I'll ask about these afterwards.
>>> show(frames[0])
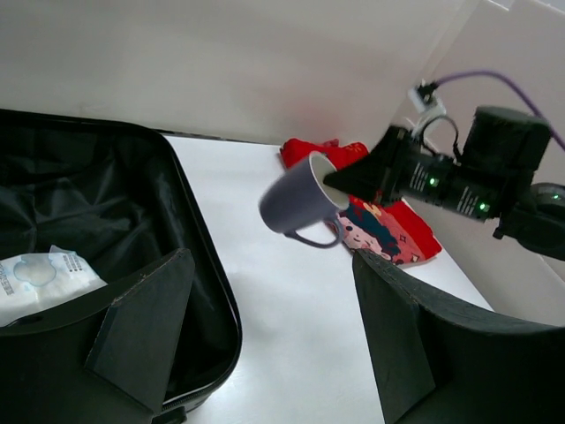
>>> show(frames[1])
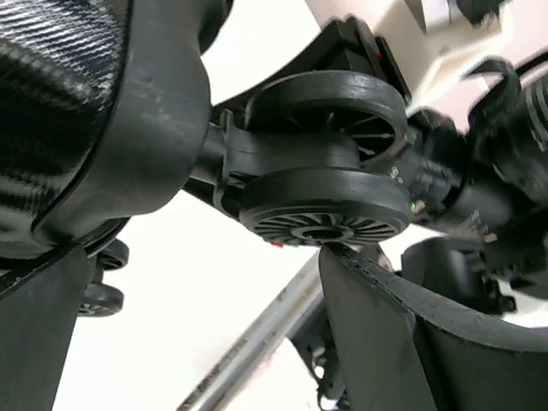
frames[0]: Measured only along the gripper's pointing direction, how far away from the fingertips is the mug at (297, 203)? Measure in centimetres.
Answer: 19.3
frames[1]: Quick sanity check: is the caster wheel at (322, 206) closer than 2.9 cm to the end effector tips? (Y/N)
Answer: N.
